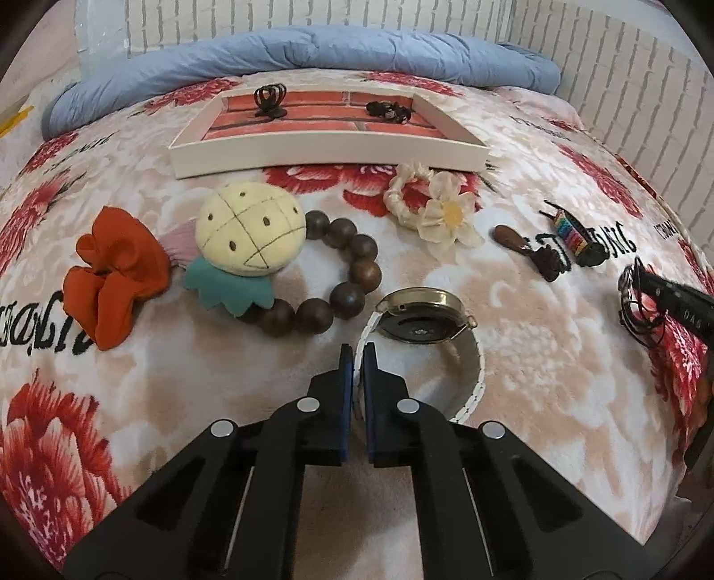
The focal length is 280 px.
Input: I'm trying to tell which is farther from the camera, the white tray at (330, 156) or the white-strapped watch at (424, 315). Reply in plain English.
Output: The white tray is further.
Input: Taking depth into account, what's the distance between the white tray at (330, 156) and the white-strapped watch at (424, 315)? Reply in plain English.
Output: I get 18.5 centimetres.
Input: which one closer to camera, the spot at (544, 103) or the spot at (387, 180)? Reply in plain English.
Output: Should be the spot at (387, 180).
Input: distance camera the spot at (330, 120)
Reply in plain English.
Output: Estimated at 32.1 centimetres.
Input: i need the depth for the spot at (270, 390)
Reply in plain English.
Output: It's 11.8 centimetres away.
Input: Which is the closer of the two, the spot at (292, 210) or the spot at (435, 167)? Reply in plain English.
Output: The spot at (292, 210), it seems.
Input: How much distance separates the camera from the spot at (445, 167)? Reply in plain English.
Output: It's 26.8 centimetres away.
